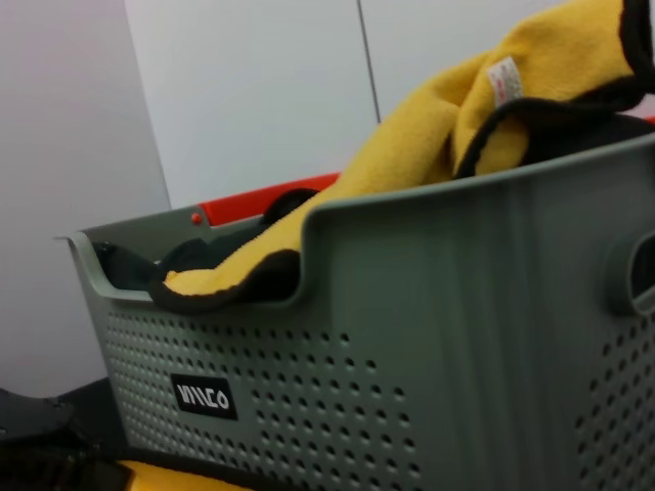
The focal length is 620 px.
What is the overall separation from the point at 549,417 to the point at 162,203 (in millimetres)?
686

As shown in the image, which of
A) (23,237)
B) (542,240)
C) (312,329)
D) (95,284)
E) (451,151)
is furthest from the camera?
(23,237)

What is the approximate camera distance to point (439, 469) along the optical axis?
0.220 metres

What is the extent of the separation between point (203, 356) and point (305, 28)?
1.169ft

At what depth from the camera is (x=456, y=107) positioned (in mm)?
315

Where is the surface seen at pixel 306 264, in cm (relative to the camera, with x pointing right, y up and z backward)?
(-1.0, -0.6, -22.5)

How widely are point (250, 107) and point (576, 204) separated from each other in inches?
19.38

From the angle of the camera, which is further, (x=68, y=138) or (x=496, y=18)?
(x=68, y=138)

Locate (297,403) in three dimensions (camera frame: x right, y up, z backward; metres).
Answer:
(-0.016, -0.066, -0.263)

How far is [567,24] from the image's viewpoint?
0.312m

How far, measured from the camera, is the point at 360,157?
0.280m

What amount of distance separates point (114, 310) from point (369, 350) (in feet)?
0.682

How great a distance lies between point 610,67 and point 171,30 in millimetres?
550

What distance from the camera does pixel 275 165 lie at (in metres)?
0.643

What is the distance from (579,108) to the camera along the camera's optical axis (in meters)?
0.281

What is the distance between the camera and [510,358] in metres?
0.201

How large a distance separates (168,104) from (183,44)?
87mm

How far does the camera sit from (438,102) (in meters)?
0.310

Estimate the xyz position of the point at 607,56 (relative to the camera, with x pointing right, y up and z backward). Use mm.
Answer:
(130, 91, -299)

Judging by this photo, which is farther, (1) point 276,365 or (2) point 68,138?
(2) point 68,138

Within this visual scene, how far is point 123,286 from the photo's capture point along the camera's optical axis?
363mm

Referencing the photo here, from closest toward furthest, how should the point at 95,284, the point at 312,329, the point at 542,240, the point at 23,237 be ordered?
the point at 542,240, the point at 312,329, the point at 95,284, the point at 23,237

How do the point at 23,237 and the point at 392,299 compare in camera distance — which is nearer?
the point at 392,299
